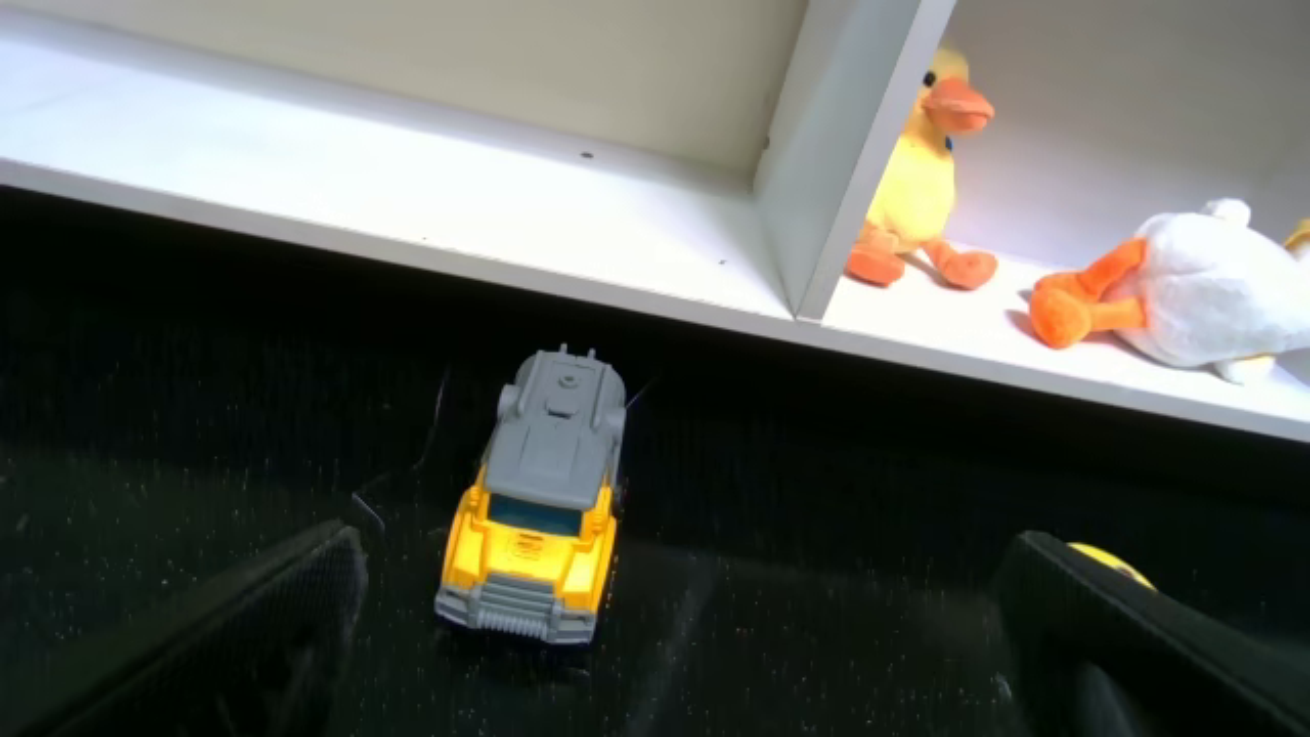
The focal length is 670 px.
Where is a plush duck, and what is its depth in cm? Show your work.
Pixel: (1198, 289)
Endpoints: (1162, 361), (1191, 213)
Apparent size = sqrt((1191 - 1162)^2 + (361 - 213)^2) = 151 px
Physical size: about 7.8 cm
Depth = focal length * physical size / apparent size = 670 * 7.8 / 151 = 34.6 cm
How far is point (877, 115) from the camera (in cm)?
25.9
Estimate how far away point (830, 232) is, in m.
0.285
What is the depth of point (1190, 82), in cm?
38.2
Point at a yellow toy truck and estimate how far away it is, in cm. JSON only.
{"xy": [529, 545], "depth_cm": 23.1}
